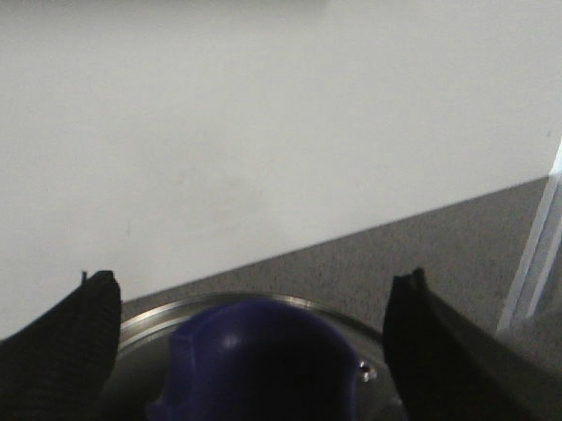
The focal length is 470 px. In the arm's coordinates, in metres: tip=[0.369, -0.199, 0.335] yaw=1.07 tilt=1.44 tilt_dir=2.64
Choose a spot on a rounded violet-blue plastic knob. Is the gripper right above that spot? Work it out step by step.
Rounded violet-blue plastic knob: at (252, 359)
Spot straight below the gripper: (250, 404)
Gap right in the image ≈ 0.001 m
Gap up in the image ≈ 0.013 m
Image right, in the arm's axes = (cos(yaw), sin(yaw)) = (cos(1.07), sin(1.07)) = (0.480, 0.877)
Image up, in the arm's axes = (-sin(yaw), cos(yaw)) = (-0.877, 0.480)
Move = gap right × image right + gap up × image up = 0.001 × (0.480, 0.877) + 0.013 × (-0.877, 0.480) = (-0.011, 0.007) m
Target = tip + move = (0.369, -0.199) + (-0.011, 0.007) = (0.358, -0.192) m
Length of the move = √((-0.011)² + 0.007²) = 0.013 m
Lined up (within 0.02 m)? 0.013 < 0.02, so yes
